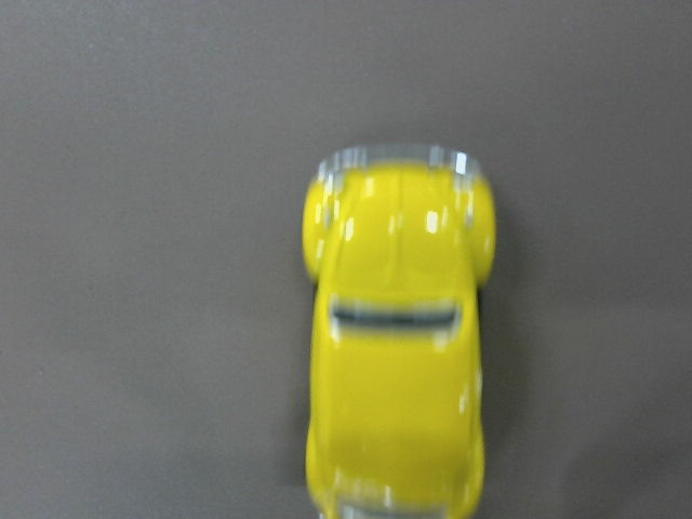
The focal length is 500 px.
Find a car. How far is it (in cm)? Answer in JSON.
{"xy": [395, 346], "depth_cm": 11.5}
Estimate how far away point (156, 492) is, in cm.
16.5
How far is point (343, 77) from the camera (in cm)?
14.3
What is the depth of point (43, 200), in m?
0.157
